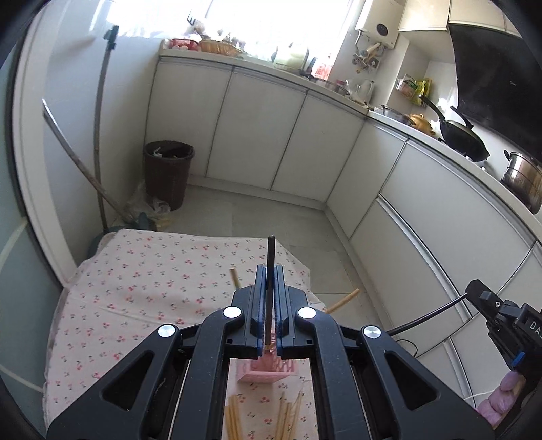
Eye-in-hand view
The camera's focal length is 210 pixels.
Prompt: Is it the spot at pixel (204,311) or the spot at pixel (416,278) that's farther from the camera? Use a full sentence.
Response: Of the spot at pixel (204,311) and the spot at pixel (416,278), the more distant from the viewpoint is the spot at pixel (416,278).

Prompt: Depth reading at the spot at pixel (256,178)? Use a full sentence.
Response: Looking through the camera, the spot at pixel (256,178) is about 123.1 cm away.

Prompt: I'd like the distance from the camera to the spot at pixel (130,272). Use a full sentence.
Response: In this image, the depth of the spot at pixel (130,272) is roughly 37.7 cm.

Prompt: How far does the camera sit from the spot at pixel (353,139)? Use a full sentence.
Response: The spot at pixel (353,139) is at a depth of 113.9 cm.

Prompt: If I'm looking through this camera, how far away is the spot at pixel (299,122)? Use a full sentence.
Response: From the viewpoint of this photo, the spot at pixel (299,122) is 104.3 cm away.

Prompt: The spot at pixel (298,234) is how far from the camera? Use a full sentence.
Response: The depth at the spot at pixel (298,234) is 117.8 cm.

